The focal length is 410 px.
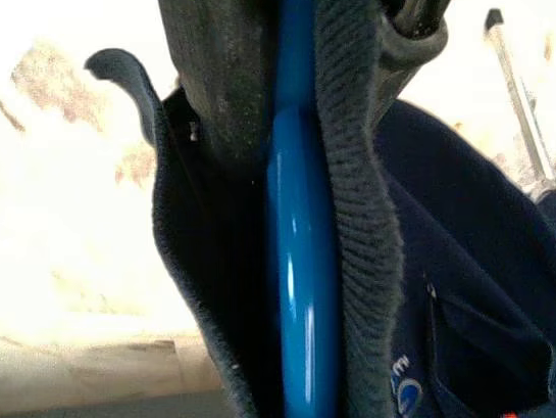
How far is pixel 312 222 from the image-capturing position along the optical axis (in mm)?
65

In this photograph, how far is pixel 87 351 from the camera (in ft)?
3.631

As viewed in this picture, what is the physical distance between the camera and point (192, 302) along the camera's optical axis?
72 mm

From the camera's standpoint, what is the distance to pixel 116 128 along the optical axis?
76.3 centimetres

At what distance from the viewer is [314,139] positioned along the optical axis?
2.56 inches

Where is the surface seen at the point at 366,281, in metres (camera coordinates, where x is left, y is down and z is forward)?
(-0.013, 0.011, 0.061)

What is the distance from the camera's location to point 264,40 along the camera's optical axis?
0.060m

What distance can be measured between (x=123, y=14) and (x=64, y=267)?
0.580 metres

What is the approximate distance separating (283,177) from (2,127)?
839 mm

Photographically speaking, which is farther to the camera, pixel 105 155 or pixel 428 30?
pixel 105 155

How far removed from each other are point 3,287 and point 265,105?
1.087 meters

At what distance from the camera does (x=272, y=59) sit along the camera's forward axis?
62 mm

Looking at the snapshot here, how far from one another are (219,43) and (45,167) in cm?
85.3

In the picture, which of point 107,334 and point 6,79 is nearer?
point 6,79

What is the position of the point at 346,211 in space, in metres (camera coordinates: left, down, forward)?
(-0.011, 0.000, 0.063)

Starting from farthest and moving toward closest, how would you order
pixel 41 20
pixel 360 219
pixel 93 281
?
1. pixel 93 281
2. pixel 41 20
3. pixel 360 219

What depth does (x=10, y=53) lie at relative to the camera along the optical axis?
2.162ft
